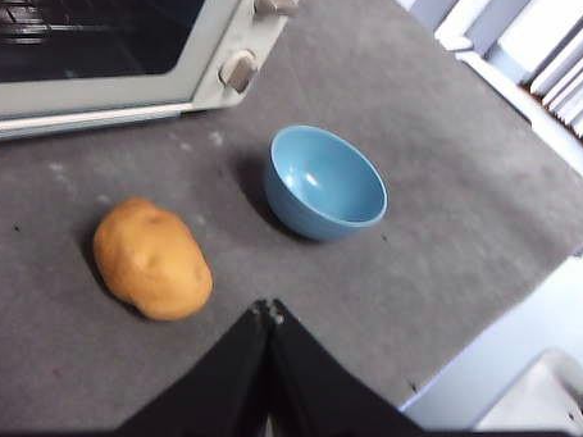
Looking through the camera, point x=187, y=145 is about 545mm away.
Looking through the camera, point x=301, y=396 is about 88mm away.
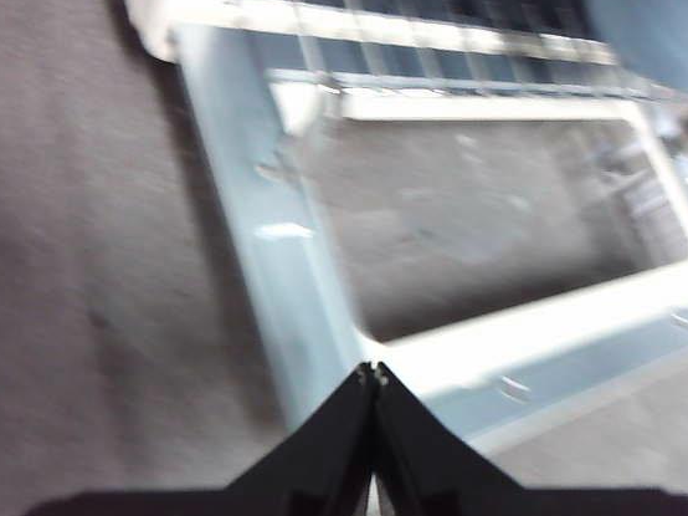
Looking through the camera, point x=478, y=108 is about 261mm away.
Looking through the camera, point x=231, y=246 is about 224mm away.
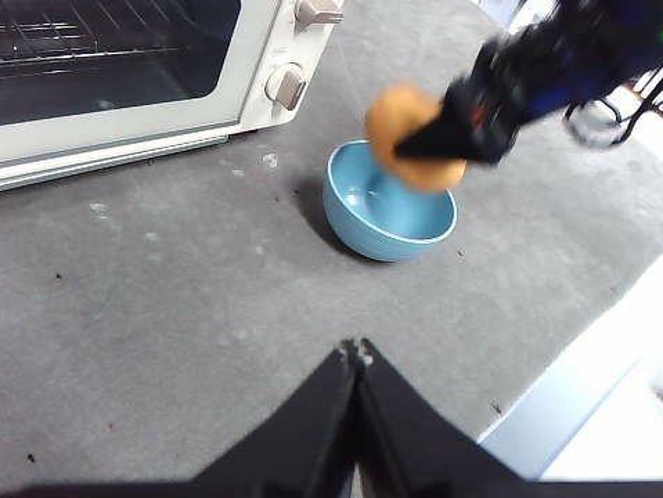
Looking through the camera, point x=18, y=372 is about 369mm away.
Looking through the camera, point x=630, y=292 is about 659mm away.
